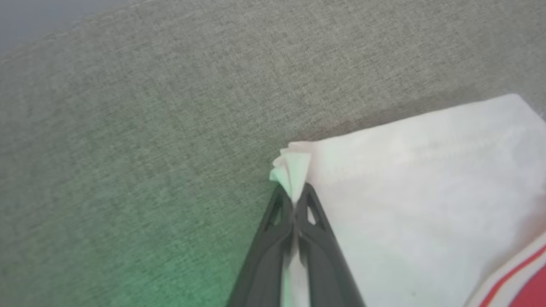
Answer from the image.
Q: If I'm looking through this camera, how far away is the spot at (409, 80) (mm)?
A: 123 mm
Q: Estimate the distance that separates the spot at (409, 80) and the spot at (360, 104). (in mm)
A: 29 mm
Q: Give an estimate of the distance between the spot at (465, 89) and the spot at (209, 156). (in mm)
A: 128 mm
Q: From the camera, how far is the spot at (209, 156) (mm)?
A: 111 mm
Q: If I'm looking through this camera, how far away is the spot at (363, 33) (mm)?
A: 124 mm
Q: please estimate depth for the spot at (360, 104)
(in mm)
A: 120 mm
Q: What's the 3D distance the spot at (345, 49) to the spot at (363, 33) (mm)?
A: 13 mm
